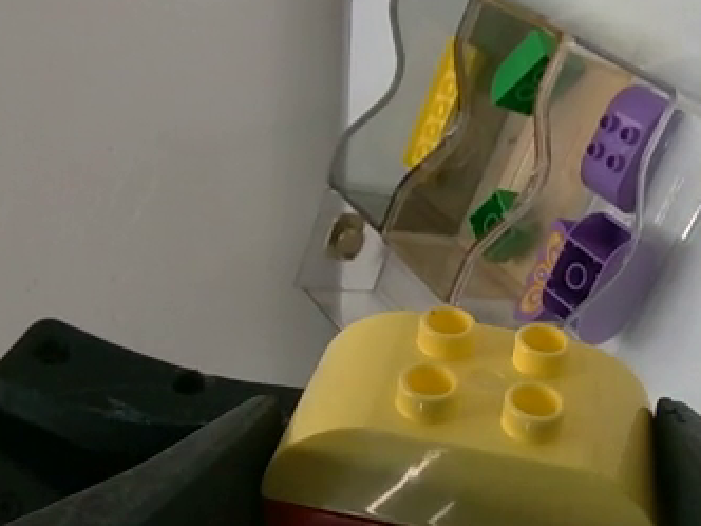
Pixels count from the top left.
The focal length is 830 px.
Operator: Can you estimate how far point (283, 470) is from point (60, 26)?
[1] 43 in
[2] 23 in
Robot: [2] 23 in
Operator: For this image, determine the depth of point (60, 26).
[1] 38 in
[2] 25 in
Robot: [2] 25 in
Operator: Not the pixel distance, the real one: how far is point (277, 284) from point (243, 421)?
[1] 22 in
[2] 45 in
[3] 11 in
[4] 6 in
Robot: [1] 22 in
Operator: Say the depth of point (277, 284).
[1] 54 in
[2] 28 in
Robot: [2] 28 in
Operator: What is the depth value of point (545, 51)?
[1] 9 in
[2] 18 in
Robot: [2] 18 in
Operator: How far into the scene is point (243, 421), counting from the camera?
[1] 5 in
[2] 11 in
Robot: [1] 5 in
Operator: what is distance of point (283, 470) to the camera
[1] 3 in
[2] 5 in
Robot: [2] 5 in
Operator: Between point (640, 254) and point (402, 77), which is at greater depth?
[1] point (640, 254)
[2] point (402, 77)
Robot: [2] point (402, 77)
